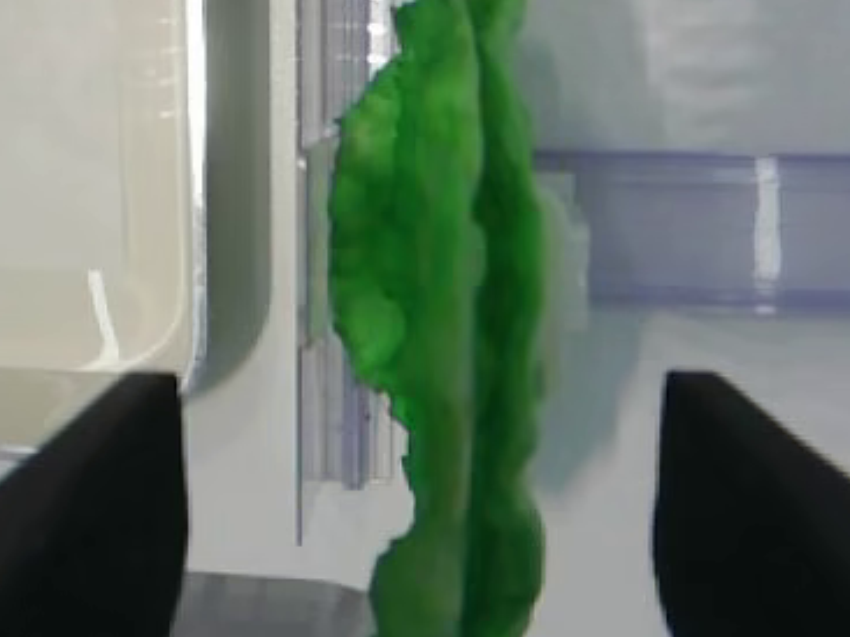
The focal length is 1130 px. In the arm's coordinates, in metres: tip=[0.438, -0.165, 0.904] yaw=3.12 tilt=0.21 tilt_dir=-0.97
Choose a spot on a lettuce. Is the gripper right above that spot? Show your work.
Lettuce: at (451, 391)
Spot straight below the gripper: (420, 437)
Offset right in the image ~ 0.003 m
Offset up in the image ~ 0.005 m
Image right, in the arm's axes = (cos(yaw), sin(yaw)) = (cos(3.12), sin(3.12)) = (-1.000, 0.022)
Image up, in the arm's axes = (-sin(yaw), cos(yaw)) = (-0.022, -1.000)
Move = offset right * image right + offset up * image up = 0.003 * (-1.000, 0.022) + 0.005 * (-0.022, -1.000) = (-0.003, -0.005) m
Goal = tip + move = (0.438, -0.165) + (-0.003, -0.005) = (0.435, -0.170) m
Length of the move = sqrt((-0.003)**2 + (-0.005)**2) = 0.006 m
Lined up (within 0.02 m)? 0.006 < 0.02, so yes
